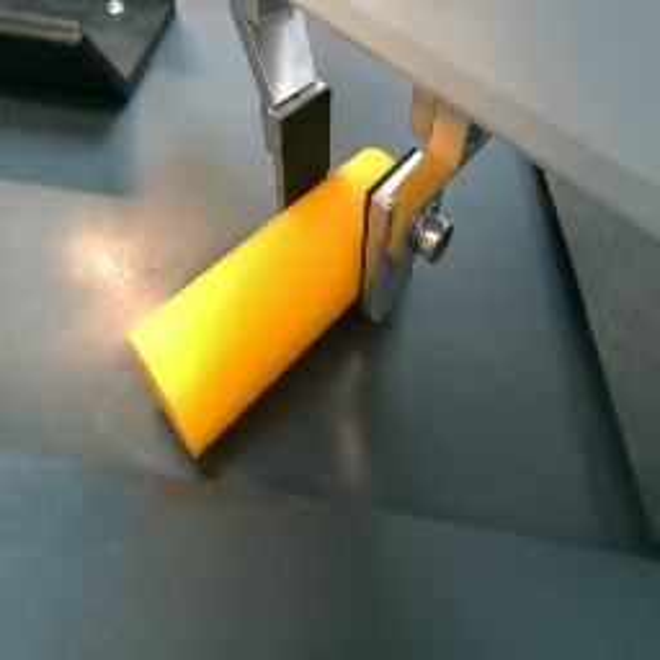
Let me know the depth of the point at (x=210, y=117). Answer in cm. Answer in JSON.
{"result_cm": 20.0}
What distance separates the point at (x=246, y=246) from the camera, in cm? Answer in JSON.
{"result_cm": 13.7}
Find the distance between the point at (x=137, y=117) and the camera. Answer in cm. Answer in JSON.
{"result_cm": 19.6}
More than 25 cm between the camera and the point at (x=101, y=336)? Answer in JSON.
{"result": false}
